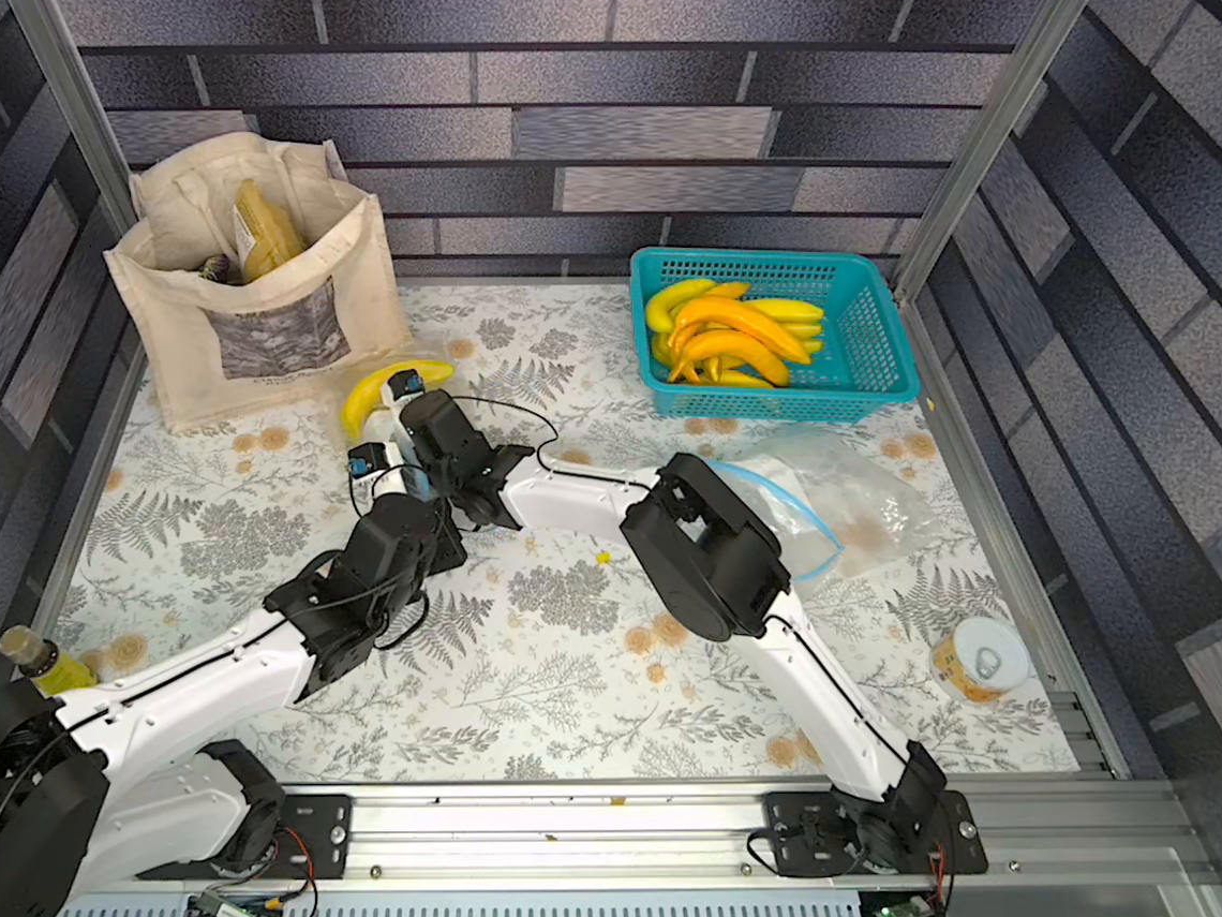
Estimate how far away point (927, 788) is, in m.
0.661
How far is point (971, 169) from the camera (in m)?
1.075
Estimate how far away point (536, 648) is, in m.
0.877
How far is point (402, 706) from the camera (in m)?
0.840
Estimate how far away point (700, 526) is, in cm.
66.7
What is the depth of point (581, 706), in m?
0.836
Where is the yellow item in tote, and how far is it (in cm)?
(277, 237), 95.6 cm
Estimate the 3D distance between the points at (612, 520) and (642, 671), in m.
0.304
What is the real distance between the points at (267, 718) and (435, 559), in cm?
27.0
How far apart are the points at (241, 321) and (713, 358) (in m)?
0.600
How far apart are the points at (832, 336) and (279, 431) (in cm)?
81.5
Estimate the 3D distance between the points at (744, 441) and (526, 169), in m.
0.488
